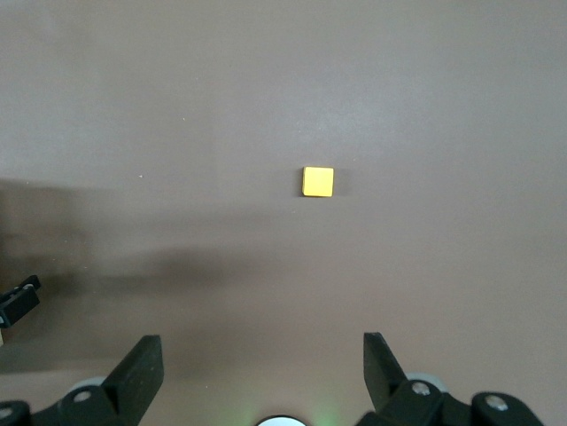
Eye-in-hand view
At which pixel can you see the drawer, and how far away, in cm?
not in frame
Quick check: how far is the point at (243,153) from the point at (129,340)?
about 45.1 centimetres
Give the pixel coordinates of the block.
(318,181)
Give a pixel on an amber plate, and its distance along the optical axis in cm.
not in frame
